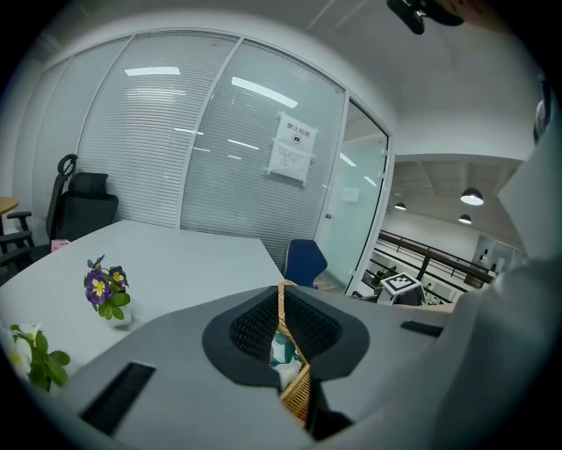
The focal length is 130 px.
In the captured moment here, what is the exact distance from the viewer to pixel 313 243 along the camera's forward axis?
105.8 cm

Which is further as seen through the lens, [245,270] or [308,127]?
[308,127]

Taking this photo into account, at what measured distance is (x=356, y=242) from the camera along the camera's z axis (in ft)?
5.547

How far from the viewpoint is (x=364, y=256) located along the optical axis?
159.0 cm

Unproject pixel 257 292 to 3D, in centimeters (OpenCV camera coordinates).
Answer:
(-1.6, 5.3, 9.3)

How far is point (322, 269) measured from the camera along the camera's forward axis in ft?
3.395

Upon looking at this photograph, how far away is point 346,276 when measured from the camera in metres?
1.740

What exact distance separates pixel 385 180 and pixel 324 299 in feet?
6.653

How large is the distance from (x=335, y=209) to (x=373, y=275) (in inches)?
46.71

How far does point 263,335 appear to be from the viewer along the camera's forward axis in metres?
0.079

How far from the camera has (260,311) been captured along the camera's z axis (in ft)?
0.255

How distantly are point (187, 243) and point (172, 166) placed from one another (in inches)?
19.89

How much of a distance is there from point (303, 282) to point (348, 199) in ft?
4.799

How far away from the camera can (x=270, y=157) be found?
35.09 inches

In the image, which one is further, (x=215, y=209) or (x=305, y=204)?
(x=305, y=204)

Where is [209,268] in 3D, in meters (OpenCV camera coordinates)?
(-0.278, 0.185, 0.479)

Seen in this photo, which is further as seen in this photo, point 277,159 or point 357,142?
point 357,142

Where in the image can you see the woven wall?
(294, 387)
